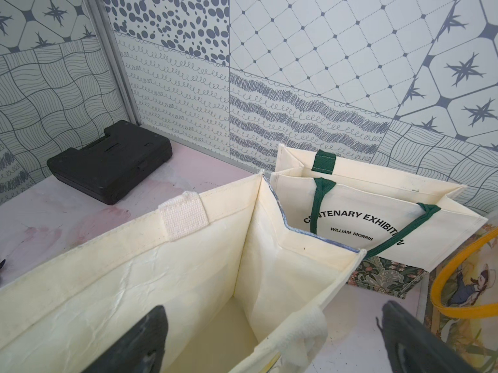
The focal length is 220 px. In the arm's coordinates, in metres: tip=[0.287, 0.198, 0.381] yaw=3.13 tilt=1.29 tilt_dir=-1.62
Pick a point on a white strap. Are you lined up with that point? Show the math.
White strap: pixel (182, 213)
Where the gripper would land, going straight down: (258, 358)
Gap right in the picture: about -0.084 m
Gap up in the picture: about 0.117 m
Picture right, in the arm's axes = (cos(yaw), sin(yaw)) = (cos(3.13), sin(3.13)) = (-1.000, 0.012)
Picture up, in the arm's axes = (-sin(yaw), cos(yaw)) = (-0.012, -1.000)
Move = gap right * picture right + gap up * picture up = -0.084 * (-1.000, 0.012) + 0.117 * (-0.012, -1.000) = (0.083, -0.118) m
New position = tip + move = (0.287, 0.198) + (0.083, -0.118) = (0.370, 0.080) m
Distance to move = sqrt(0.083^2 + (-0.118)^2) = 0.144 m
Lined up (within 0.02 m)? 0.144 >= 0.02, so no
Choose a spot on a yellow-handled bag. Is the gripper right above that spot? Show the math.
Yellow-handled bag: pixel (493, 287)
Where the gripper would land, going straight down: (258, 358)
Gap right in the picture: about 0.383 m
Gap up in the picture: about 0.124 m
Picture right, in the arm's axes = (cos(yaw), sin(yaw)) = (cos(3.13), sin(3.13)) = (-1.000, 0.012)
Picture up, in the arm's axes = (-sin(yaw), cos(yaw)) = (-0.012, -1.000)
Move = gap right * picture right + gap up * picture up = 0.383 * (-1.000, 0.012) + 0.124 * (-0.012, -1.000) = (-0.384, -0.119) m
New position = tip + move = (0.287, 0.198) + (-0.384, -0.119) = (-0.097, 0.079) m
Distance to move = sqrt((-0.384)^2 + (-0.119)^2) = 0.402 m
Lined up (within 0.02 m)? 0.402 >= 0.02, so no
